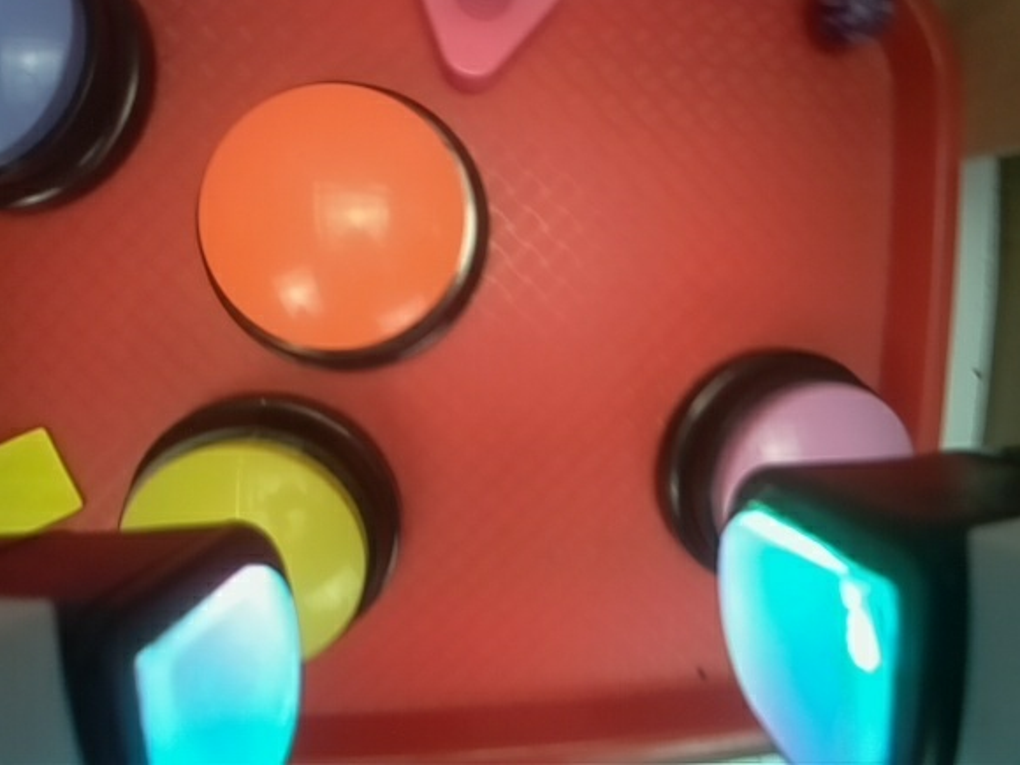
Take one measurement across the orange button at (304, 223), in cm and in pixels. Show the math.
True span ≈ 7.9 cm
Opposite edges: (199, 223), (484, 223)
Apparent span = 484 - 199 = 285 px
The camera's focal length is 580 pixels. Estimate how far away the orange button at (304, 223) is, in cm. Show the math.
Depth = focal length · true span / apparent span = 580 · 7.9 / 285 = 16.1 cm
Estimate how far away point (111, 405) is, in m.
0.186
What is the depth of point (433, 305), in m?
0.166
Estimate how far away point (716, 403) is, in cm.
19.5
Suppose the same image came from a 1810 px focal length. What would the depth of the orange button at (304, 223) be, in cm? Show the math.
Depth = focal length · true span / apparent span = 1810 · 7.9 / 285 = 50.2 cm
